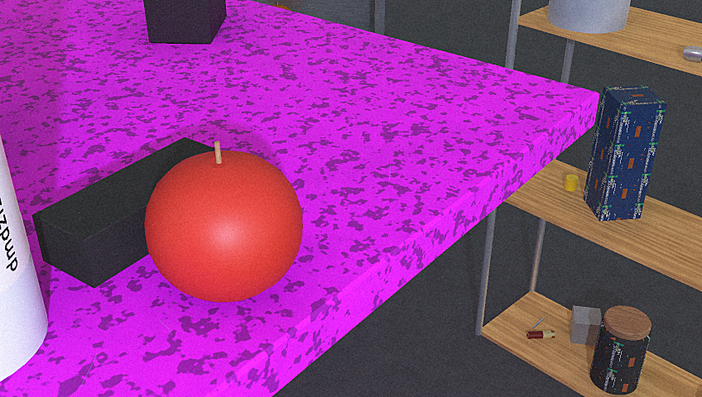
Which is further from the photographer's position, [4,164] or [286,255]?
[286,255]

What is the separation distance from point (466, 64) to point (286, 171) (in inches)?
8.83

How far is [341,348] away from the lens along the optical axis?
142.8cm

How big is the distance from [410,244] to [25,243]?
0.19m

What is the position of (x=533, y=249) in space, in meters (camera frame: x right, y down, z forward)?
(0.398, 0.111, 1.700)

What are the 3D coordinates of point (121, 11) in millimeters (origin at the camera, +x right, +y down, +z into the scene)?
(-221, -181, 751)

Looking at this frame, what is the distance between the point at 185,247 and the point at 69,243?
0.249 feet

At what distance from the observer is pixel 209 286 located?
0.34m

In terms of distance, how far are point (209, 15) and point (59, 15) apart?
6.99 inches

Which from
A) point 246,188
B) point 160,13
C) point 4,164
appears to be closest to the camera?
point 4,164

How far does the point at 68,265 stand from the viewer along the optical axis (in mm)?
387

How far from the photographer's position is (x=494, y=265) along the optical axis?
164.7 cm

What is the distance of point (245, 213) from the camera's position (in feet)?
1.10

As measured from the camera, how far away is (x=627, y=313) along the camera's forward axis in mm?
1292

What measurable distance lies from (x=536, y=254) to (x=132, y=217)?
1223mm

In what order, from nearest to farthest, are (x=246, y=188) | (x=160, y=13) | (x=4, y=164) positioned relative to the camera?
1. (x=4, y=164)
2. (x=246, y=188)
3. (x=160, y=13)

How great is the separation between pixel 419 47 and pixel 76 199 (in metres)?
0.36

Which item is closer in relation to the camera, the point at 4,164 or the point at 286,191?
the point at 4,164

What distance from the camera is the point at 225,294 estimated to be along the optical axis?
34.9cm

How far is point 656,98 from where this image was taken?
45.20 inches

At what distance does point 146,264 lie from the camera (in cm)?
40.1

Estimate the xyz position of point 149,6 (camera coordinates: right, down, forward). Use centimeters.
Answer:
(-17.0, -16.2, 65.7)
